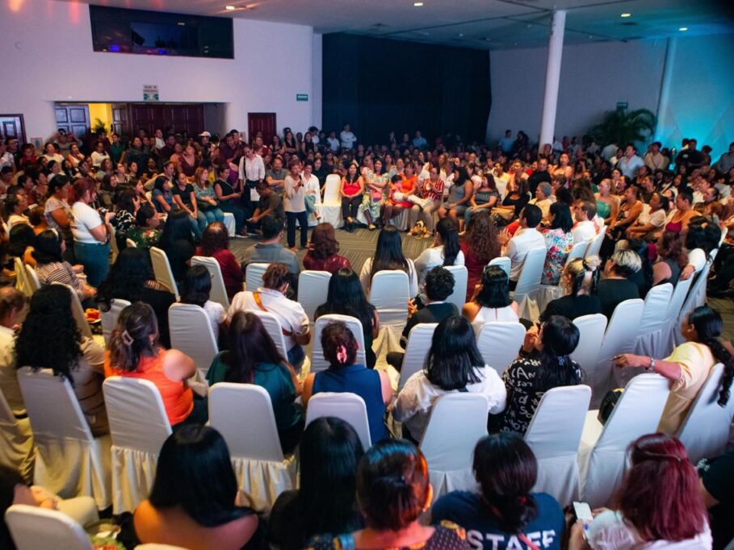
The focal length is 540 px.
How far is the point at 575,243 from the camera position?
5.86 m

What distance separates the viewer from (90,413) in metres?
2.89

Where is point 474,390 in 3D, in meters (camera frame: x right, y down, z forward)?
(0.53, 0.58, 2.71)

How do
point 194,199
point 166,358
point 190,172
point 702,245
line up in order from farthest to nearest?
point 190,172 → point 194,199 → point 702,245 → point 166,358

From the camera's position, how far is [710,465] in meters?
2.23

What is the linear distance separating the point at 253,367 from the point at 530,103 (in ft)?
59.6

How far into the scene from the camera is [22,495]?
1899 mm

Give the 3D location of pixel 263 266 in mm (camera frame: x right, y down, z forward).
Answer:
(-885, -73, 4591)

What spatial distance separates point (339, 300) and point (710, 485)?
221 cm

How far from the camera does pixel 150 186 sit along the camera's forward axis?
8.24 m

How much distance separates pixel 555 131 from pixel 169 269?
53.1 ft

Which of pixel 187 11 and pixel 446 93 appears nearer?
pixel 187 11

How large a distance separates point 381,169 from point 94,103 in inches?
256

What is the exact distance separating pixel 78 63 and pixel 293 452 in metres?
11.0

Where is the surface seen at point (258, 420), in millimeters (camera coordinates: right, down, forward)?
(-518, 696, 2565)

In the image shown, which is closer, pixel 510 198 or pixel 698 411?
pixel 698 411

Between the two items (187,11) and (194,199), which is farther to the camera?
(187,11)

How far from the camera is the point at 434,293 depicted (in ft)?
11.9

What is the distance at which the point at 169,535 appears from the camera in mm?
1825

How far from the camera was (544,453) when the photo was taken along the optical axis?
275 cm

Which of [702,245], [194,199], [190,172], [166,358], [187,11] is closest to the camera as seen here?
[166,358]

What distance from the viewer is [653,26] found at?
42.9ft

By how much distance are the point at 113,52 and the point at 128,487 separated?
436 inches
